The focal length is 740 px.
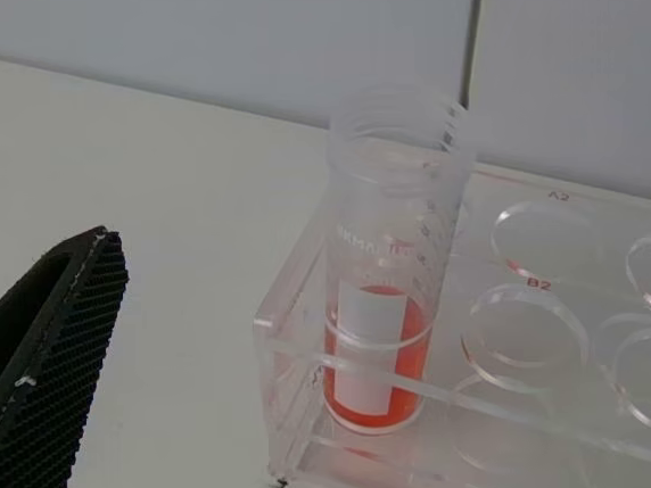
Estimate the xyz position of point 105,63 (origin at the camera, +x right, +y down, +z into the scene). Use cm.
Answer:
(-11.1, -9.2, 38.4)

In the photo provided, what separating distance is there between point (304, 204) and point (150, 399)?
0.365ft

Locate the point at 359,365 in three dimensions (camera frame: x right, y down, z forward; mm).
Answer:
(8, 30, 179)

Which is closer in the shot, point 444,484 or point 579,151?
point 444,484

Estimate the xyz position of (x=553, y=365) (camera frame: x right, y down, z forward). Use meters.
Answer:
(0.072, 0.038, 0.229)

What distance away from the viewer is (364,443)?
0.23m

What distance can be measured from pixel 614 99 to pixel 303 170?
0.14m

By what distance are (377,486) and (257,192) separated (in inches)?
5.75

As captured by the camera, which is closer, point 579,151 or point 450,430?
point 450,430

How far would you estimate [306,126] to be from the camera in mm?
359

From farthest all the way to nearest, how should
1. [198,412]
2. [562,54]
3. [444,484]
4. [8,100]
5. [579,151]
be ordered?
[8,100], [579,151], [562,54], [198,412], [444,484]

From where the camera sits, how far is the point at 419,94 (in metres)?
0.33

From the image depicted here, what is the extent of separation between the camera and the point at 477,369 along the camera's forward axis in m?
0.23

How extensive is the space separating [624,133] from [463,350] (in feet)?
0.45

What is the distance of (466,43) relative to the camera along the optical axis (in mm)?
305

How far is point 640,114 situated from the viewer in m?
0.30

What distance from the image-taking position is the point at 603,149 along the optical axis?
1.034 ft

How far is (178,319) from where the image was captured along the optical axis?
10.82 inches

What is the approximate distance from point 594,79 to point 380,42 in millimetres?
90

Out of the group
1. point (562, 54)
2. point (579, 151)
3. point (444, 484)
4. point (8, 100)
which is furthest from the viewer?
point (8, 100)

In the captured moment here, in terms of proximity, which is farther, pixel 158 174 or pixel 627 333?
pixel 158 174

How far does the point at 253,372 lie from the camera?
256 millimetres
